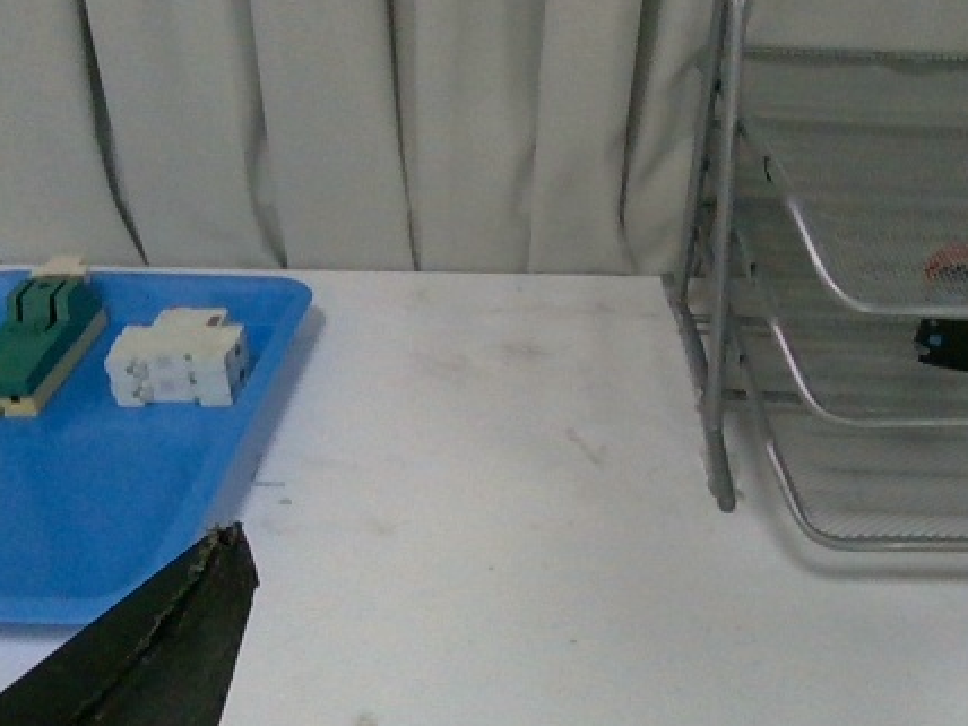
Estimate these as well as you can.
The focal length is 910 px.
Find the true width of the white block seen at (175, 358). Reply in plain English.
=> My estimate is 84 millimeters.
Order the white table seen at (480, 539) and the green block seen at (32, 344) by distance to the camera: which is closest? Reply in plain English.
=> It looks like the white table is nearer.
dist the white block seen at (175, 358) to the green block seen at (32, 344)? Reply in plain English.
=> Roughly 103 millimeters.
